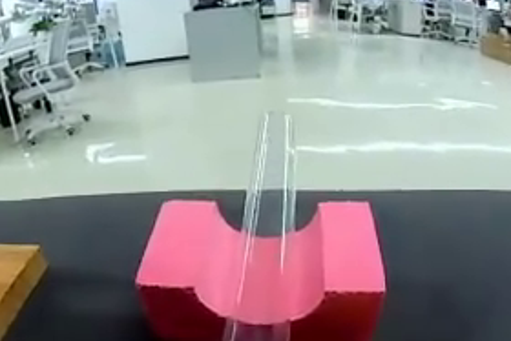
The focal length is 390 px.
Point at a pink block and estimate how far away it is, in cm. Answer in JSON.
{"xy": [331, 294], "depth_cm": 11.3}
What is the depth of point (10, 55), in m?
2.77
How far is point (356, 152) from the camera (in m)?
2.08
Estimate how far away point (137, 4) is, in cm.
423.1
